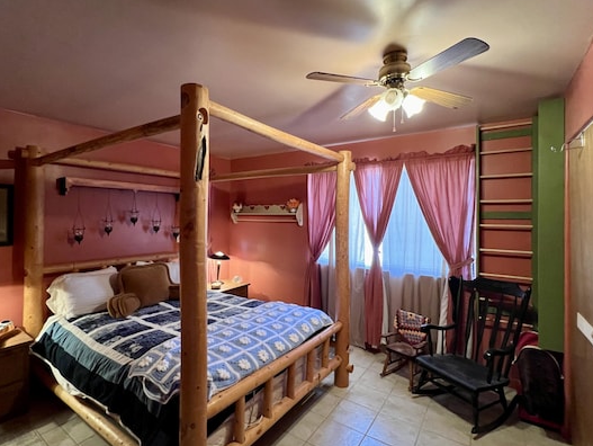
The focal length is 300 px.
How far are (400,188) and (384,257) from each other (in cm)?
81

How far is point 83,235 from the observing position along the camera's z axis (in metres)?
3.02

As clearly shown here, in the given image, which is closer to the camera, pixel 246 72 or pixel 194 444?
pixel 194 444

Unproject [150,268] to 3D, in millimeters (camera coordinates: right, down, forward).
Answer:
(-1586, 496, 3130)

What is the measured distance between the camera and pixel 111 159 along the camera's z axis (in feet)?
10.7

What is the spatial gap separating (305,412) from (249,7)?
9.10ft

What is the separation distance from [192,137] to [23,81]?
1.60 meters

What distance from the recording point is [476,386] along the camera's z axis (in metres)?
2.20

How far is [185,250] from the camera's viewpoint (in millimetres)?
1473

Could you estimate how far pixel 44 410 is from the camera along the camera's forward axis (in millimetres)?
2321

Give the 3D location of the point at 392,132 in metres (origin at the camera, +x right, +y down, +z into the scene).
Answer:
(1.04, -0.99, 3.37)

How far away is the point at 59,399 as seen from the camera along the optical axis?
2.46 metres

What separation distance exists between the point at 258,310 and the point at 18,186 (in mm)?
2475

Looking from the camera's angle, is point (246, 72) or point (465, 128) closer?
point (246, 72)

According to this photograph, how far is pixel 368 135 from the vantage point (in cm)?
353

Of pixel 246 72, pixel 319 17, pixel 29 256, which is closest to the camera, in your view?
pixel 319 17

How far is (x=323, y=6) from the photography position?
136cm

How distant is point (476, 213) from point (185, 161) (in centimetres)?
278

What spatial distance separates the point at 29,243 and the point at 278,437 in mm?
2680

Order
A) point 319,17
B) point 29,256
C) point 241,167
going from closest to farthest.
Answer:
point 319,17 < point 29,256 < point 241,167

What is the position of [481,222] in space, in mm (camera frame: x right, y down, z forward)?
(1804, 1, 3012)

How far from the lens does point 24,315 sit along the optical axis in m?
2.60

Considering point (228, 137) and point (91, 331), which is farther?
point (228, 137)
